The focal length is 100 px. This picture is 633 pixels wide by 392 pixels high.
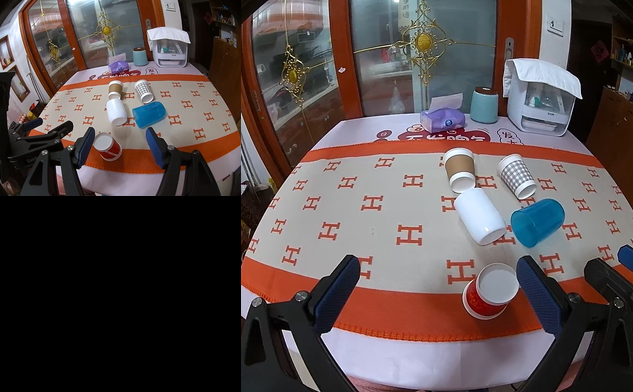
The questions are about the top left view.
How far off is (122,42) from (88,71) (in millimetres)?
408

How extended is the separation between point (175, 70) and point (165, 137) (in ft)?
1.656

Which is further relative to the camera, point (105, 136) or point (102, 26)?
point (102, 26)

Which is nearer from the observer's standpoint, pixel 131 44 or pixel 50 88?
pixel 131 44

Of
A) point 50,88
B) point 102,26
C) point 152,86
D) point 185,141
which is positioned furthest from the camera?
point 50,88

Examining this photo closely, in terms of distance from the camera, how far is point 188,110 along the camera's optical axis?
31.8cm

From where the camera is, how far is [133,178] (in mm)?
188

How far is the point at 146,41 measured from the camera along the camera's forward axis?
0.669m

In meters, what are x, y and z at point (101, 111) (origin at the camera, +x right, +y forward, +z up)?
(-0.082, 0.411, -0.058)

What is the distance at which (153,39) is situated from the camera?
19.26 inches

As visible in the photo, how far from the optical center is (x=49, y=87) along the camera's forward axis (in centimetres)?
116.0

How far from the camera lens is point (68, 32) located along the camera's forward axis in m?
0.643

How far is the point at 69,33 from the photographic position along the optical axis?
0.648 m

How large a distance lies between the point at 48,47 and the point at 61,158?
1307 millimetres

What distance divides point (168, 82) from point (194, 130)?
306mm

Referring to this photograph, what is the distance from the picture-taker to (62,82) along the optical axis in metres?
1.500

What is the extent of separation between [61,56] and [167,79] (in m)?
1.128

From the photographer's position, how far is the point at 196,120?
0.894 ft

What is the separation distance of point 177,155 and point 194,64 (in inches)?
126.43

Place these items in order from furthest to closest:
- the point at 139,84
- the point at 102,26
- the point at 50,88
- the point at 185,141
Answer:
the point at 50,88
the point at 102,26
the point at 139,84
the point at 185,141

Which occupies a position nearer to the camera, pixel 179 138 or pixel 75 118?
pixel 179 138

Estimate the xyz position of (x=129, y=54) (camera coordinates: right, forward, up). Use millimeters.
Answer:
(85, 806, 397)

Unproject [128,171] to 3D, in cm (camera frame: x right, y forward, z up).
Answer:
(2.1, 20.6, -20.4)
